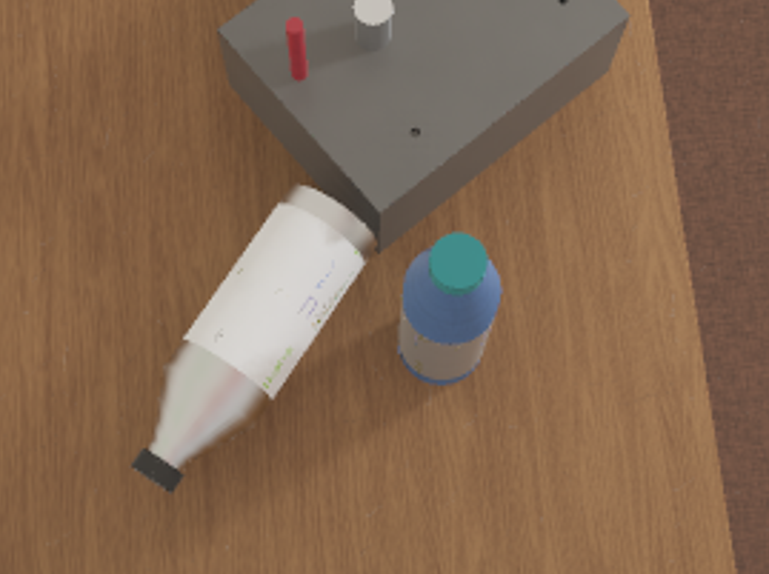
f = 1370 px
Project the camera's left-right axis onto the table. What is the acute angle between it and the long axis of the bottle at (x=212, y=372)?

57°

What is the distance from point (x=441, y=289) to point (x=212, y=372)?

16 centimeters

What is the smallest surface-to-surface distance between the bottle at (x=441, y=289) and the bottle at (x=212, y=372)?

4 centimeters

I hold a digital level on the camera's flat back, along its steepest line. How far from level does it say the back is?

17°

